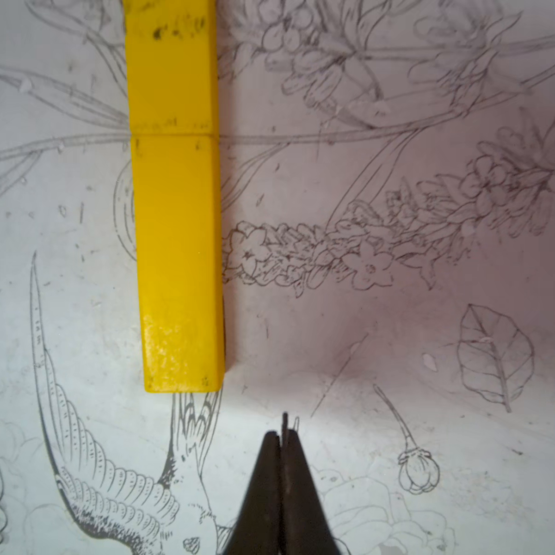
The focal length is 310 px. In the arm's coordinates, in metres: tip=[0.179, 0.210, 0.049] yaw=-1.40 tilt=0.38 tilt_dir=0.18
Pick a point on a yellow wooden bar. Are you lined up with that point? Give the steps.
Yellow wooden bar: pixel (171, 27)
Where the gripper would land: (283, 385)
Error right in the image ≈ -0.041 m
Error up in the image ≈ 0.129 m
Image right, in the arm's axes = (cos(yaw), sin(yaw)) = (cos(-1.40), sin(-1.40)) = (0.170, -0.985)
Image up, in the arm's axes = (-sin(yaw), cos(yaw)) = (0.985, 0.170)
Move = error right · image right + error up · image up = -0.041 · (0.170, -0.985) + 0.129 · (0.985, 0.170) = (0.120, 0.062) m
Target = tip + move = (0.179, 0.210) + (0.120, 0.062) = (0.299, 0.272) m
Length of the move = √(0.120² + 0.062²) = 0.135 m
Lined up (within 0.02 m)? 0.135 ≥ 0.02, so no
